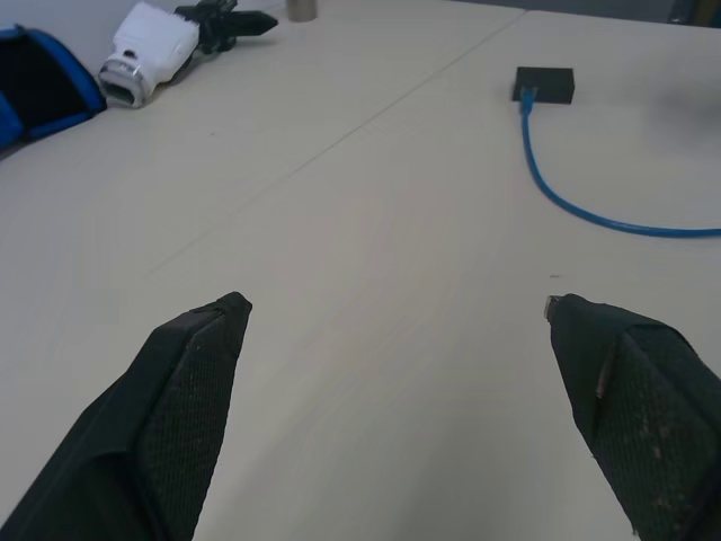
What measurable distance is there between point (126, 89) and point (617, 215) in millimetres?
505

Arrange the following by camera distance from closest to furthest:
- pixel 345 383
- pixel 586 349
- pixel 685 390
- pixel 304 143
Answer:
pixel 685 390 → pixel 586 349 → pixel 345 383 → pixel 304 143

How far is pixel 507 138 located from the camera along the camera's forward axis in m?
0.376

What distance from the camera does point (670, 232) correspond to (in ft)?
0.903

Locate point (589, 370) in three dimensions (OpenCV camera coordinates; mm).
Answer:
(42, 18, 80)

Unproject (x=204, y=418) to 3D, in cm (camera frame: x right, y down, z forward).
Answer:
(-2.7, 2.5, 7.5)

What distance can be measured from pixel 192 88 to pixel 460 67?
0.308m

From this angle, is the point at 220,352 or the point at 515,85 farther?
the point at 515,85

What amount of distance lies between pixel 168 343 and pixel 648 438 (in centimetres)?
7.6

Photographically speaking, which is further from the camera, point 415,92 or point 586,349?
point 415,92

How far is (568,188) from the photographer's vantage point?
32.0 centimetres

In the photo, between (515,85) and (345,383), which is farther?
(515,85)

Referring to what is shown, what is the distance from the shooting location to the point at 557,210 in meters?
0.304

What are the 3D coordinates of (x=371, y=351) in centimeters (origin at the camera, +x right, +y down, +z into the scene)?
(0.5, 4.0, 22.8)

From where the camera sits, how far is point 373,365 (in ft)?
0.719

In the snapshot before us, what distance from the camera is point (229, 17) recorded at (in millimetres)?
565

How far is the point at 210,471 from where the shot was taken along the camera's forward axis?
0.256ft

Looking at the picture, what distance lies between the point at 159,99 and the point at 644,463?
55.8 centimetres

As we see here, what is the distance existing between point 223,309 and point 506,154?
32.1cm

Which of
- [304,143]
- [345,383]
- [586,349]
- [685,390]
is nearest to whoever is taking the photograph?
[685,390]

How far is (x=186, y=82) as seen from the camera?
524mm

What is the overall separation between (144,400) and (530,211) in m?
0.292

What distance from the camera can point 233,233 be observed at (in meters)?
0.315
